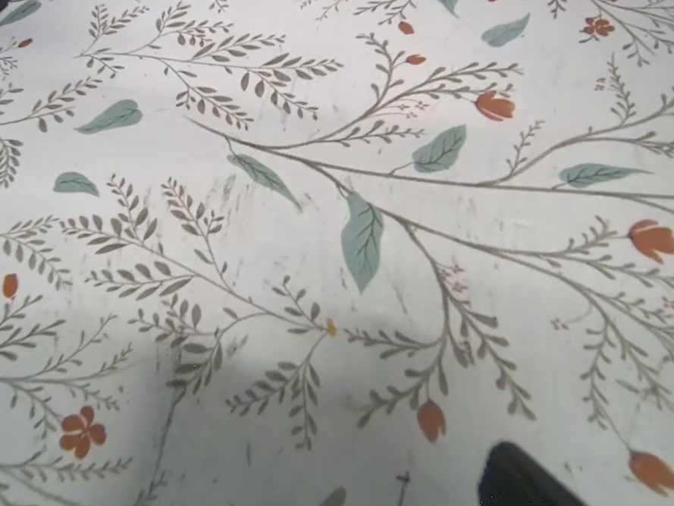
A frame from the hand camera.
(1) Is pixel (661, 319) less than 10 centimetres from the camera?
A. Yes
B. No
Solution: B
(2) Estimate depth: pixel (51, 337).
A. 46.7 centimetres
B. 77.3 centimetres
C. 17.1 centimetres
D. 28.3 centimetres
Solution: C
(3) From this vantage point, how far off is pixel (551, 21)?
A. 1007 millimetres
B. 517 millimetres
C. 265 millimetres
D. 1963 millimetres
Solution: C
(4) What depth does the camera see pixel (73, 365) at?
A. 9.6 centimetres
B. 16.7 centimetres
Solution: B
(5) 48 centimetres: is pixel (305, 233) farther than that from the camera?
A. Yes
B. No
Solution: B
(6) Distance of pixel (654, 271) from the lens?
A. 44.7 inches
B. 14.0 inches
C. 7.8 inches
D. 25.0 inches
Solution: C
